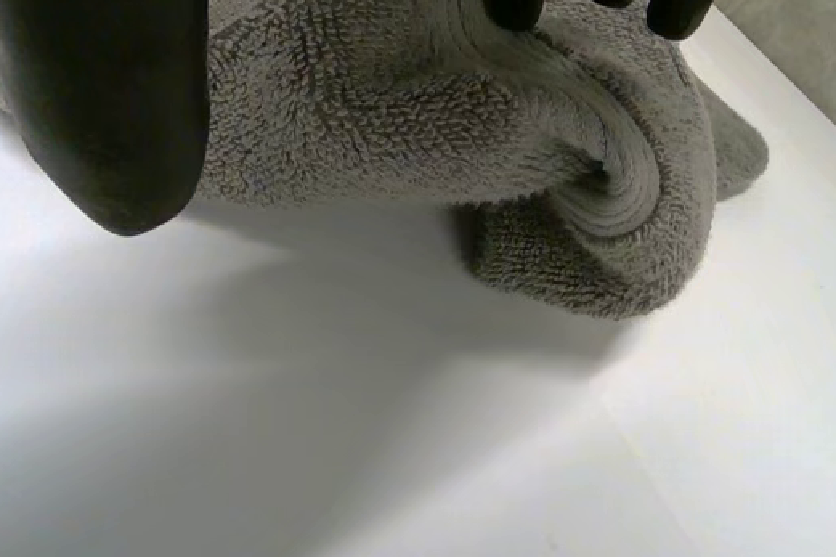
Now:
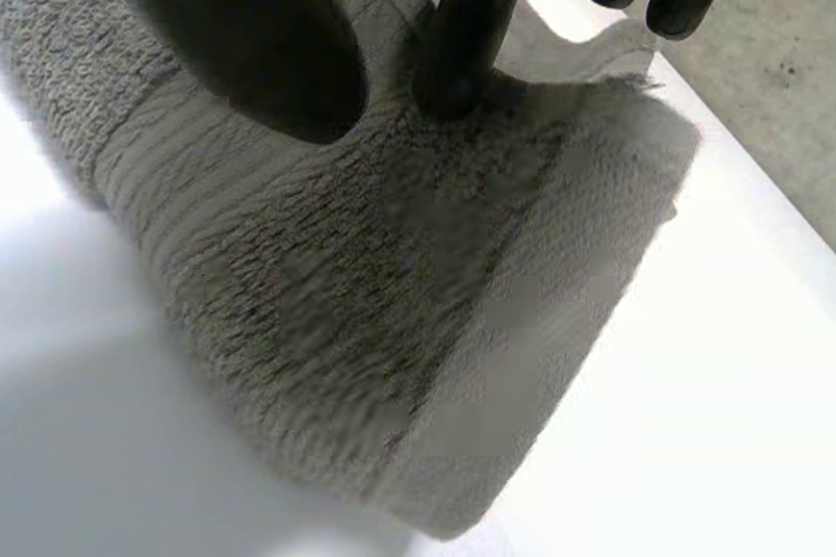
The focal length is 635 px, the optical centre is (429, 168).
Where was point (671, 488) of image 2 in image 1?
out of view
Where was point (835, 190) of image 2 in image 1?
out of view
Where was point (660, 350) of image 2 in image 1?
[833, 418]
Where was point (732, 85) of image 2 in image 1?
out of view
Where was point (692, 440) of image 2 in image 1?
out of view
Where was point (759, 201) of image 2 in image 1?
out of view
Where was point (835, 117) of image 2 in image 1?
out of view
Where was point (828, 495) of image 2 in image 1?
out of view
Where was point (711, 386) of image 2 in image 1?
out of view
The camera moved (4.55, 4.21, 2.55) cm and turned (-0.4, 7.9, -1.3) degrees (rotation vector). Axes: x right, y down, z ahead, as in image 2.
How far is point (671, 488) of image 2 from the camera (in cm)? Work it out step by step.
Match in image 1: out of view, so can't triangulate
Estimated depth ≈ 32.4 cm
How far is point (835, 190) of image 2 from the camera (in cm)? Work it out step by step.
Match in image 1: out of view, so can't triangulate
Estimated depth ≈ 57.1 cm
